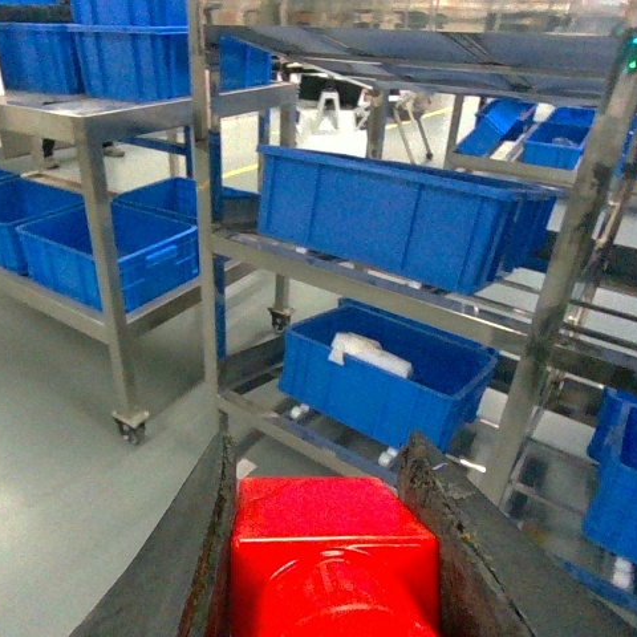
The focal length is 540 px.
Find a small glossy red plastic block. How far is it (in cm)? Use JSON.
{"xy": [333, 560], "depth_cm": 7.8}
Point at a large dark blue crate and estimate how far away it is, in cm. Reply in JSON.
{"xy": [384, 405], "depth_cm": 115.3}
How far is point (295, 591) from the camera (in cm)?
7.3
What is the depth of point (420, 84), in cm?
123.7
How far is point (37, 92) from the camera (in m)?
1.532
